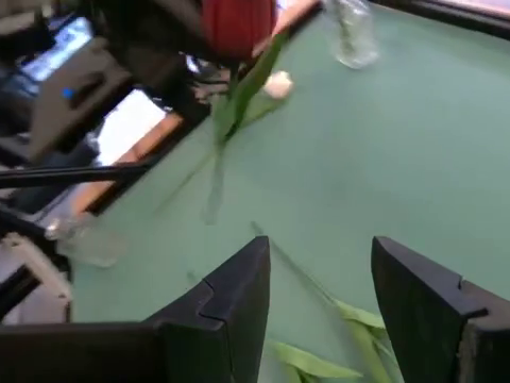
Find the gripper displacement, left-right and up-down in the camera view, that aligns it with the red tulip. Tell me briefly. Answer: Slide 37 millimetres to the left and 74 millimetres up.
How far ahead, along the approach direction, is the red tulip from the gripper fingers? Tell me briefly. Answer: About 81 millimetres.
